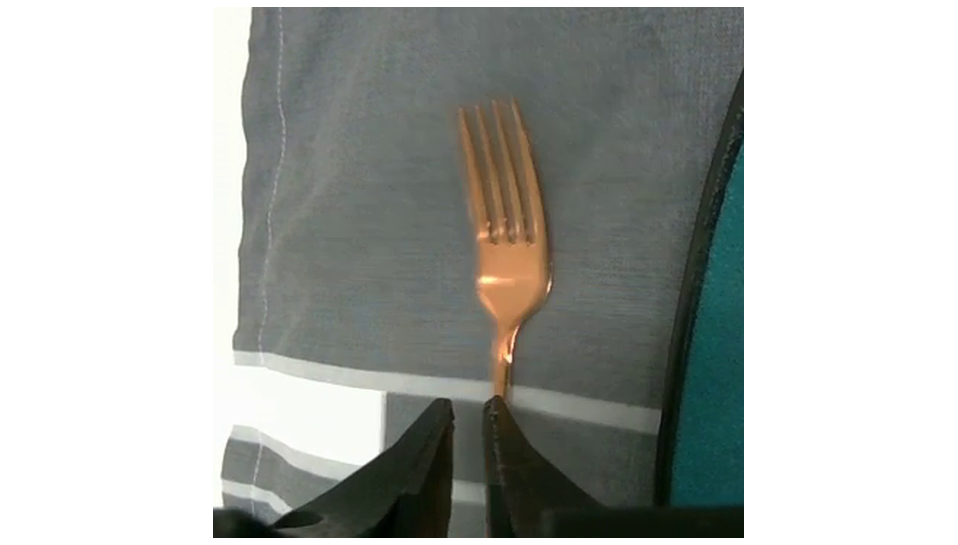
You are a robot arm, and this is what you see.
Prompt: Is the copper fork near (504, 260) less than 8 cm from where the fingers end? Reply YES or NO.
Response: YES

